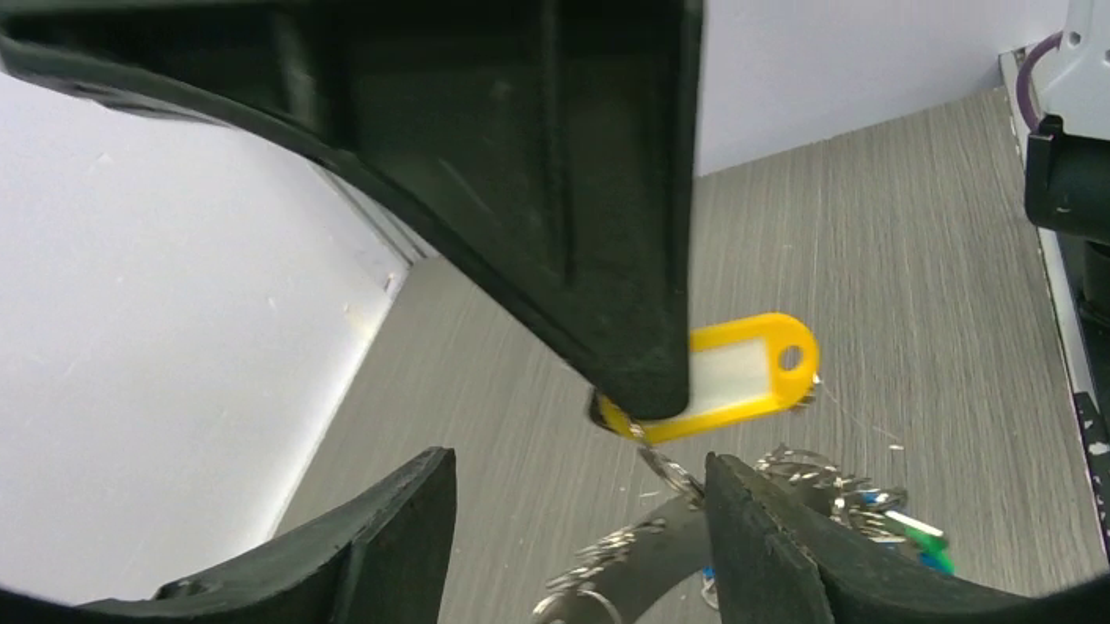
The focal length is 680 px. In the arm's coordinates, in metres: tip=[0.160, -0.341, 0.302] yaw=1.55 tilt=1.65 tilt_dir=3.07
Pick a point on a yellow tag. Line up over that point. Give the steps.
Yellow tag: pixel (744, 389)
Going straight down, the gripper lands at: (577, 462)
Gap right in the image ~ 0.038 m
Gap up in the image ~ 0.009 m
Image right, in the arm's axes = (cos(yaw), sin(yaw)) = (cos(1.55), sin(1.55)) = (0.021, 1.000)
Image up, in the arm's axes = (-sin(yaw), cos(yaw)) = (-1.000, 0.021)
Move = gap right * image right + gap up * image up = 0.038 * (0.021, 1.000) + 0.009 * (-1.000, 0.021) = (-0.008, 0.038) m
Goal = tip + move = (0.160, -0.341) + (-0.008, 0.038) = (0.152, -0.303) m
Length of the move = sqrt((-0.008)**2 + 0.038**2) = 0.039 m
Lined up before moving (within 0.02 m)? 0.039 >= 0.02, so no
